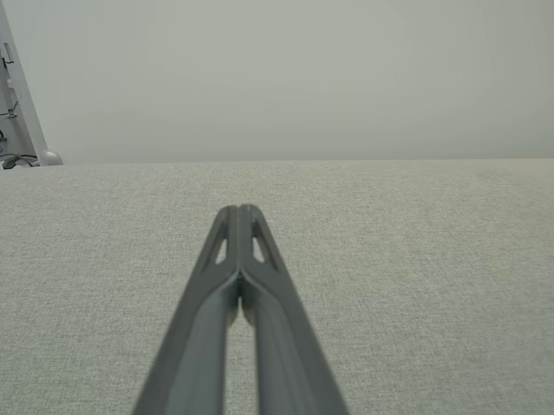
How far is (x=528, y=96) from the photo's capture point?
0.66 m

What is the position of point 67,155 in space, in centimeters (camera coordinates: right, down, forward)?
(-42.9, -10.6, 68.7)

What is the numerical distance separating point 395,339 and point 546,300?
0.432 feet

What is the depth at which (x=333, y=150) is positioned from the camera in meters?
0.71

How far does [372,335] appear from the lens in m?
0.26

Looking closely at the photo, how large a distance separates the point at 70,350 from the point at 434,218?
0.34 metres

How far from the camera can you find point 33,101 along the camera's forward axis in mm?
610

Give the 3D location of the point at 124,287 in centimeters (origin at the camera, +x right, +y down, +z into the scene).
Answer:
(-11.8, 6.3, 27.2)

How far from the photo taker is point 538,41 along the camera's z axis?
605mm

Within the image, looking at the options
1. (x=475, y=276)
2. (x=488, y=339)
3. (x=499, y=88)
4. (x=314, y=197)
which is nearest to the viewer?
(x=488, y=339)

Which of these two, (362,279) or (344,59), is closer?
(362,279)

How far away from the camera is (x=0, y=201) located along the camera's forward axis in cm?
35.7

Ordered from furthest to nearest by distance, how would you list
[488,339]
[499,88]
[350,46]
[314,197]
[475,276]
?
[499,88] → [350,46] → [314,197] → [475,276] → [488,339]

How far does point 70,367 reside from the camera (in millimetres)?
220

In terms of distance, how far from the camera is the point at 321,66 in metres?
0.61

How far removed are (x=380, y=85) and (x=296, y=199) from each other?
1.167 ft

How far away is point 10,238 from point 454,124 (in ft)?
2.31

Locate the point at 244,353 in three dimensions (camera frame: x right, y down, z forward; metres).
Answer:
(-0.022, 0.096, 0.241)

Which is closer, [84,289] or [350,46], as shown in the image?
[84,289]

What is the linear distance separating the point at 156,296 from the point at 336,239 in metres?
0.16

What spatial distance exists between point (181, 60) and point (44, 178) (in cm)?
30.5

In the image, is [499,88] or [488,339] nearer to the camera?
[488,339]

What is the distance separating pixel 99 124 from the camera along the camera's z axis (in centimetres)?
64.8
